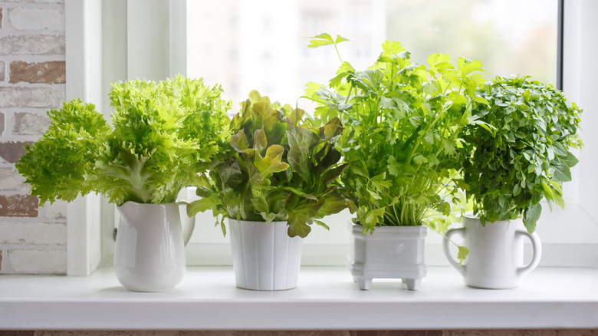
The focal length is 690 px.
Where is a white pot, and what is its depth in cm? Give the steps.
Position in the image: (494, 253)
Endpoints: (443, 247), (539, 258)
Size in pixels = √((539 − 443)² + (258 − 247)²) = 97 px
Physical size ≈ 14.2 cm
Distance = focal length × physical size / size in pixels = 690 × 14.2 / 97 = 101.0 cm
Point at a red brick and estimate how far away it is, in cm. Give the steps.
Position in the image: (38, 72)
Endpoints: (10, 72), (65, 72)
Size in pixels = 65 − 10 = 55 px
Physical size ≈ 8.5 cm
Distance = focal length × physical size / size in pixels = 690 × 8.5 / 55 = 106.6 cm
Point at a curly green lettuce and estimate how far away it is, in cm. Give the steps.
Position in the image: (133, 143)
Endpoints: (23, 174), (225, 116)
Size in pixels = √((225 − 23)² + (174 − 116)²) = 210 px
Physical size ≈ 28.0 cm
Distance = focal length × physical size / size in pixels = 690 × 28.0 / 210 = 92.0 cm
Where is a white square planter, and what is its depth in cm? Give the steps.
Position in the image: (388, 255)
Endpoints: (347, 258), (423, 252)
Size in pixels = √((423 − 347)² + (258 − 252)²) = 76 px
Physical size ≈ 10.9 cm
Distance = focal length × physical size / size in pixels = 690 × 10.9 / 76 = 99.0 cm
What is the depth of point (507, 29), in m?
1.24
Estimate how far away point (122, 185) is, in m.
0.94
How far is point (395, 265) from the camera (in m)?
0.99
